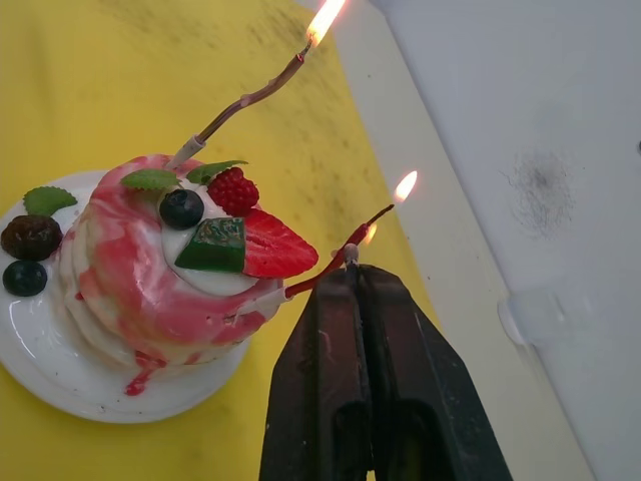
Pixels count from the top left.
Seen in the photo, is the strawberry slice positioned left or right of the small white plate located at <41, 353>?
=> right
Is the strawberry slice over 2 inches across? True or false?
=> false
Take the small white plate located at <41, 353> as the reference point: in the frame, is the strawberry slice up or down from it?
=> up
